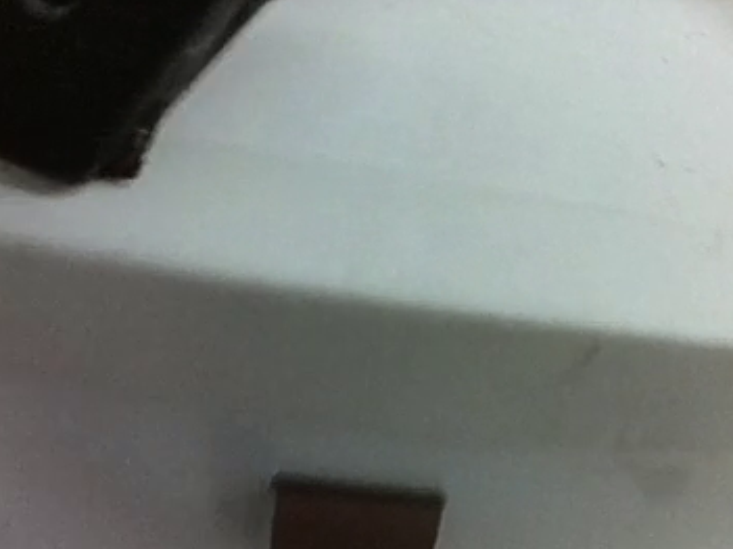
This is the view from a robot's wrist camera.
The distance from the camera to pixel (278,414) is 72 mm.
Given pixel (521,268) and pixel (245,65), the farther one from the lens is pixel (245,65).
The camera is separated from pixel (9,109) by 58 mm.
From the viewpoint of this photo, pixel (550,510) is 85 mm away.
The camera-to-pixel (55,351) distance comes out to 68 mm.
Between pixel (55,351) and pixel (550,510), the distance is 62 mm.
